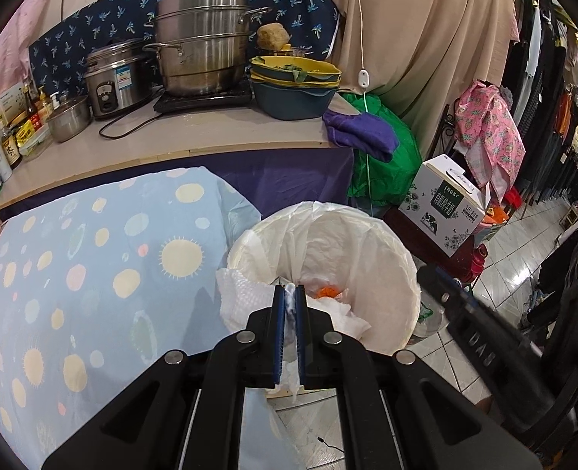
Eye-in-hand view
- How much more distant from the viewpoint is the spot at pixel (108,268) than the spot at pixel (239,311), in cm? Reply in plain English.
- The spot at pixel (108,268) is farther by 13.3 centimeters.
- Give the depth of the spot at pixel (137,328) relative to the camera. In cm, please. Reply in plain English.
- 22.9 centimeters from the camera.
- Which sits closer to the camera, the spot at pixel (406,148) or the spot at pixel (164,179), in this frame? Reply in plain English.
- Should be the spot at pixel (164,179).
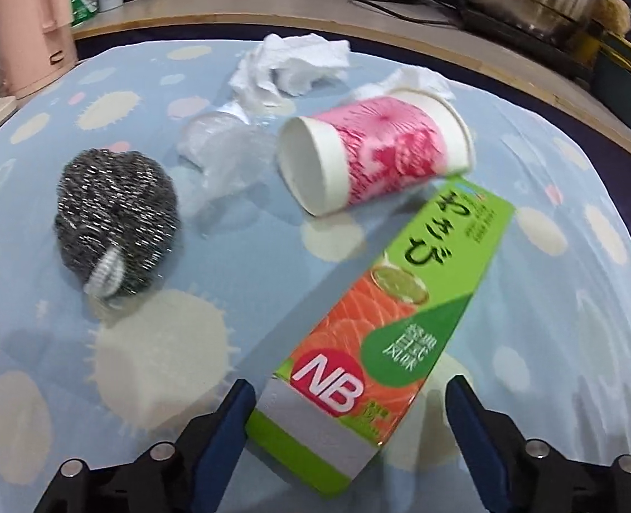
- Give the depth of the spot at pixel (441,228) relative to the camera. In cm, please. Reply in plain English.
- 14.1 centimeters from the camera.
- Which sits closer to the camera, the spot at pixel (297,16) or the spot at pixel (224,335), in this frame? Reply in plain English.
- Should be the spot at pixel (224,335).
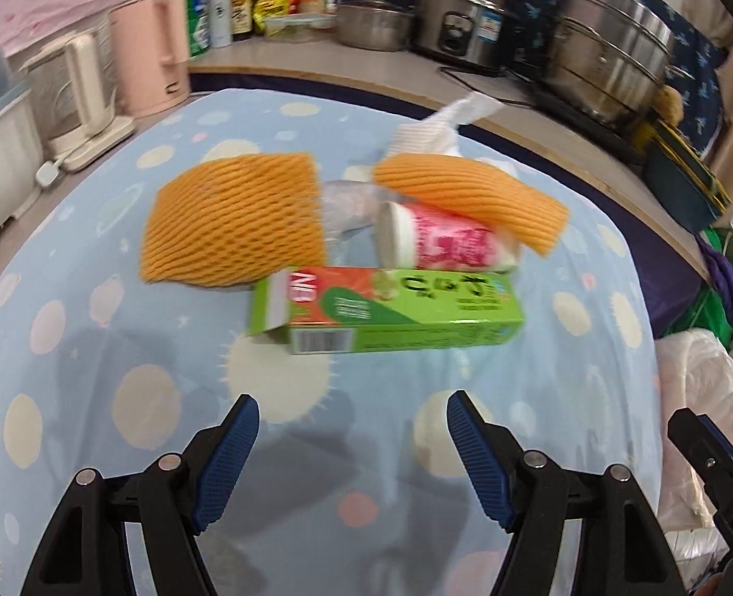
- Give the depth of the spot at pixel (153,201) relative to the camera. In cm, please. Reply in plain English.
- 23.5 centimeters from the camera.
